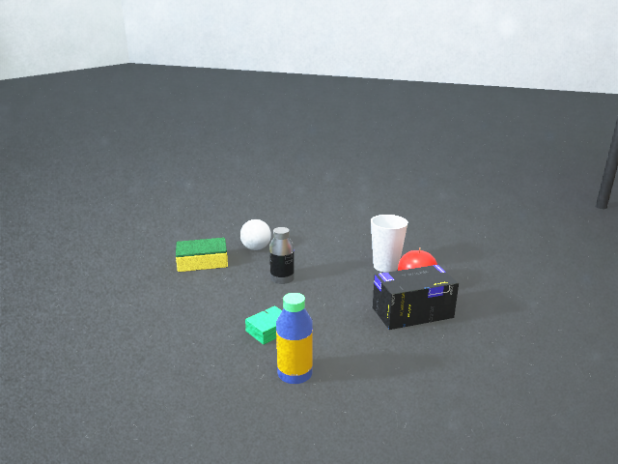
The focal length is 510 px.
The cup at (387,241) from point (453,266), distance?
0.167 m
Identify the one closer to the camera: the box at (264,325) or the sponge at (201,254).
the box
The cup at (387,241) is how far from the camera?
1.005 m
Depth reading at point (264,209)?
1.358 m
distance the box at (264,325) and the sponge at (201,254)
0.275 m
